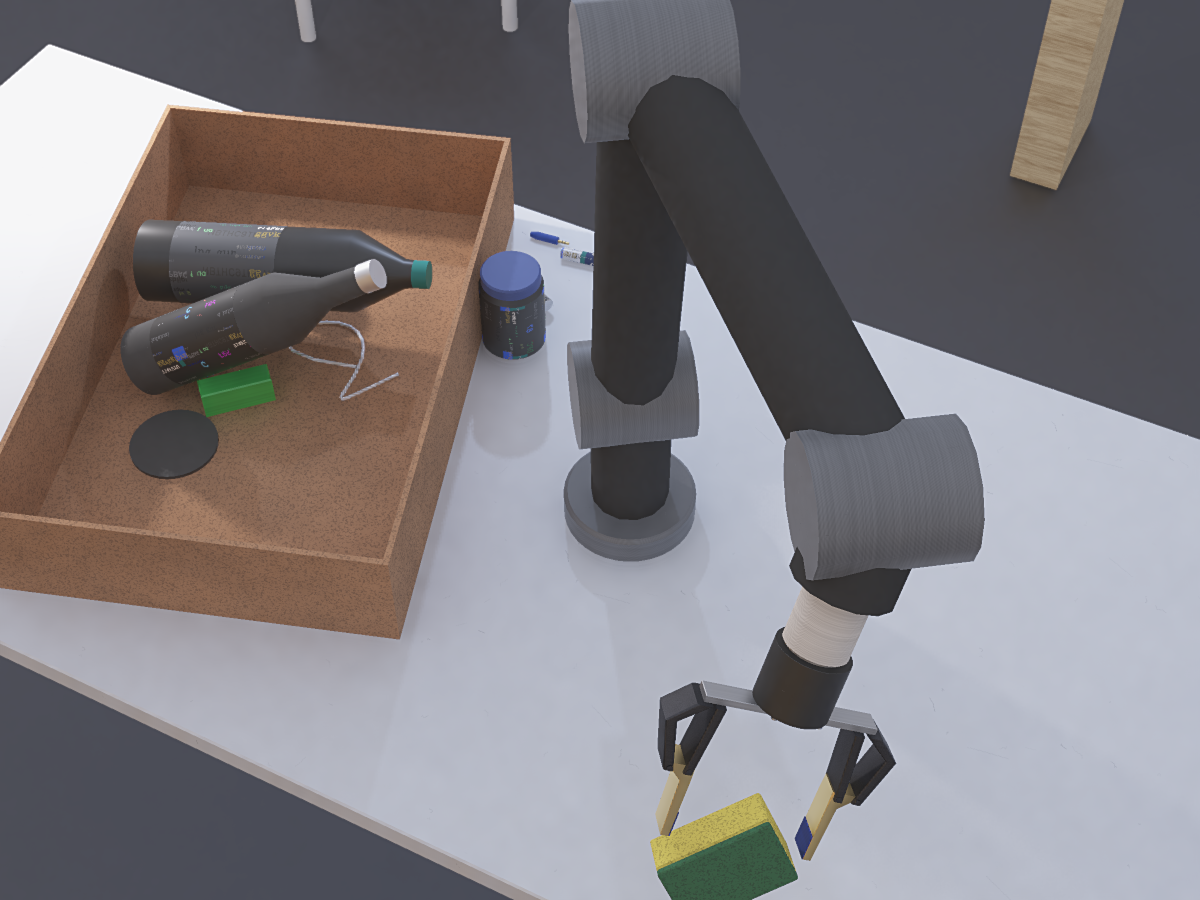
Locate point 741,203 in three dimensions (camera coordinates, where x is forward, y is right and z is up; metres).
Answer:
(1.170, 0.096, 0.168)

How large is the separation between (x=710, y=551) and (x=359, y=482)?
366 millimetres

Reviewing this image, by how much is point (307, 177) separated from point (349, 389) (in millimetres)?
316

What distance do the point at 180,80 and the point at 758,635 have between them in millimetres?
1966

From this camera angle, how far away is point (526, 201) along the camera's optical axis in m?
2.942

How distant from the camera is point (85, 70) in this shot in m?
2.201

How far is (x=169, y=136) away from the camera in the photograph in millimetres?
1972

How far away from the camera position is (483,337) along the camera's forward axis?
1.872m

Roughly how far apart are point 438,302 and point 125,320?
1.136 feet

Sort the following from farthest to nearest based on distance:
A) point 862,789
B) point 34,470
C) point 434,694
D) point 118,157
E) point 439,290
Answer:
point 118,157 → point 439,290 → point 34,470 → point 434,694 → point 862,789

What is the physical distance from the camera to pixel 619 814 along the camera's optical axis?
4.991 ft

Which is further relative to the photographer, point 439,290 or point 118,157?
point 118,157

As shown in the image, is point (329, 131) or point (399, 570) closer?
point (399, 570)

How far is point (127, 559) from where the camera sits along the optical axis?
63.23 inches

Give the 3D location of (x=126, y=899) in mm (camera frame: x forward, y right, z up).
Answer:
(2119, -584, -554)

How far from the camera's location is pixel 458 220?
2015mm

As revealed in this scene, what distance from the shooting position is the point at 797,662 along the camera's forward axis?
117.4 cm
